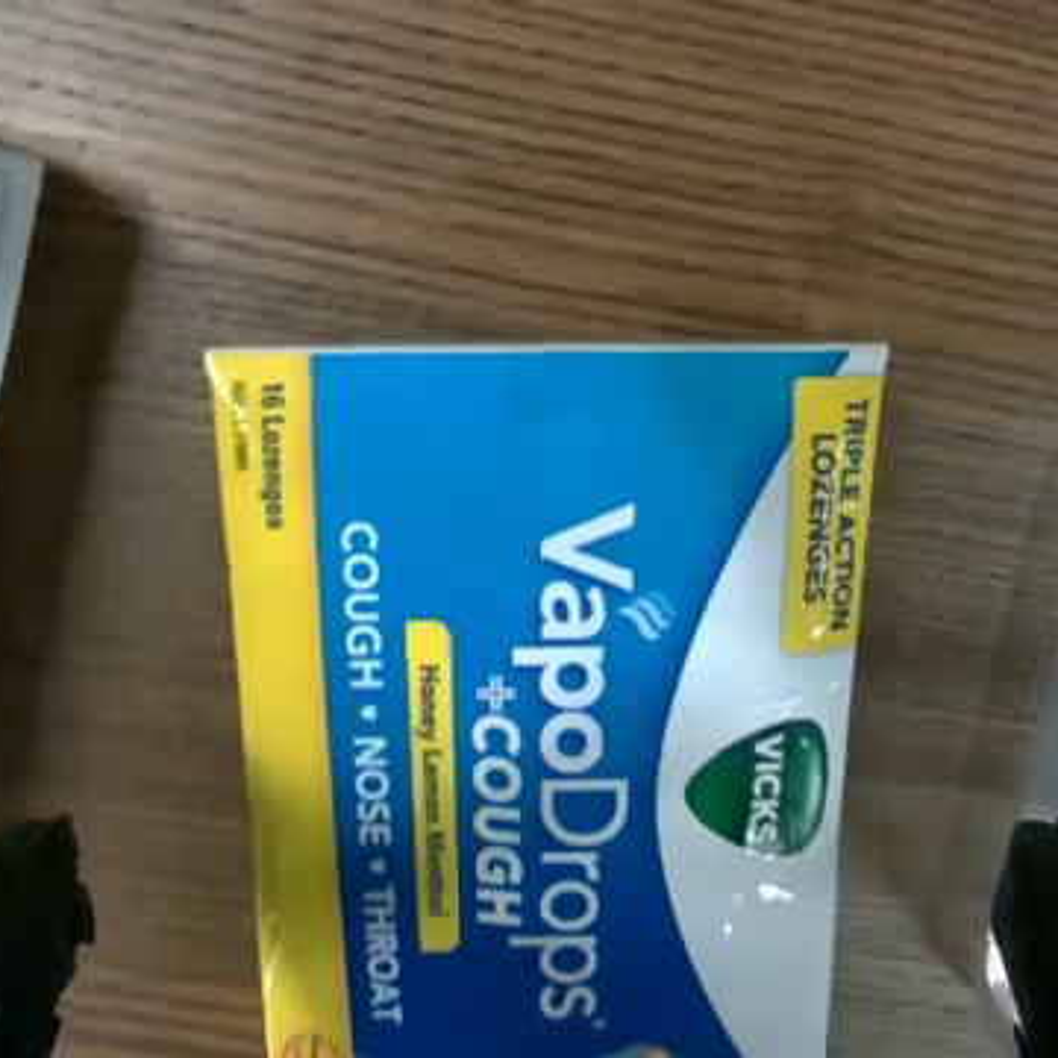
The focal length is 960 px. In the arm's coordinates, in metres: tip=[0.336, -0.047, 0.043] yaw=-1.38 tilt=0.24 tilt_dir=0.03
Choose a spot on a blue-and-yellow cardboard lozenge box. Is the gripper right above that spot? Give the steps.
Blue-and-yellow cardboard lozenge box: at (548, 527)
Where the gripper would land: (532, 753)
Gap right in the picture ≈ 0.002 m
Gap up in the picture ≈ 0.029 m
Picture right, in the arm's axes = (cos(yaw), sin(yaw)) = (cos(-1.38), sin(-1.38)) = (0.190, -0.982)
Picture up, in the arm's axes = (-sin(yaw), cos(yaw)) = (0.982, 0.190)
Move = gap right × picture right + gap up × picture up = 0.002 × (0.190, -0.982) + 0.029 × (0.982, 0.190) = (0.029, 0.004) m
Target = tip + move = (0.336, -0.047) + (0.029, 0.004) = (0.365, -0.043) m
Length of the move = √(0.029² + 0.004²) = 0.029 m
Lined up (within 0.02 m)? 0.029 ≥ 0.02, so no
